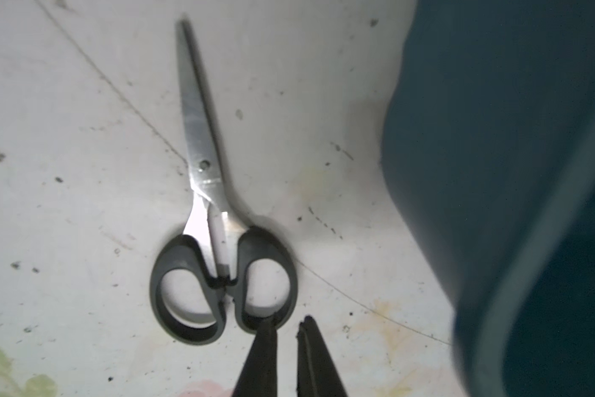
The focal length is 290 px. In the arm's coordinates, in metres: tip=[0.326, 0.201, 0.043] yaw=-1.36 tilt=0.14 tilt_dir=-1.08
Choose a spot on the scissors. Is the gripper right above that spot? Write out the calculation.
Scissors: at (250, 243)
Spot straight below the gripper: (277, 271)
Error right in the image ≈ -0.011 m
Error up in the image ≈ 0.018 m
Image right, in the arm's axes = (cos(yaw), sin(yaw)) = (cos(-1.36), sin(-1.36)) = (0.209, -0.978)
Image up, in the arm's axes = (-sin(yaw), cos(yaw)) = (0.978, 0.209)
Move = error right * image right + error up * image up = -0.011 * (0.209, -0.978) + 0.018 * (0.978, 0.209) = (0.015, 0.015) m
Target = tip + move = (0.326, 0.201) + (0.015, 0.015) = (0.341, 0.216) m
Distance to move = sqrt(0.015^2 + 0.015^2) = 0.021 m
Lined up (within 0.02 m)? 0.021 >= 0.02, so no
